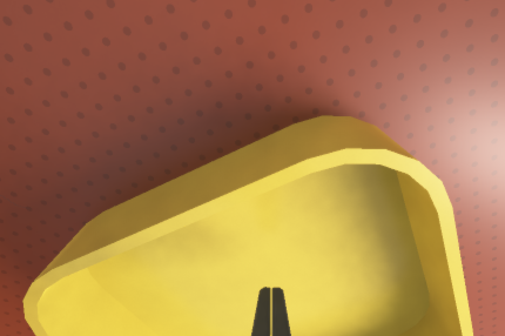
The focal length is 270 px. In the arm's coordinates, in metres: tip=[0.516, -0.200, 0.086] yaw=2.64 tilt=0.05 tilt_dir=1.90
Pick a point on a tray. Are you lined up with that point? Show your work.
Tray: at (287, 237)
Spot straight below the gripper: (270, 255)
Gap right in the image ≈ 0.009 m
Gap up in the image ≈ 0.013 m
Image right, in the arm's axes = (cos(yaw), sin(yaw)) = (cos(2.64), sin(2.64)) = (-0.877, 0.481)
Image up, in the arm's axes = (-sin(yaw), cos(yaw)) = (-0.481, -0.877)
Move = gap right · image right + gap up · image up = 0.009 · (-0.877, 0.481) + 0.013 · (-0.481, -0.877) = (-0.014, -0.007) m
New position = tip + move = (0.516, -0.200) + (-0.014, -0.007) = (0.502, -0.207) m
Distance to move = √((-0.014)² + (-0.007)²) = 0.016 m
Lined up (within 0.02 m)? 0.016 < 0.02, so yes
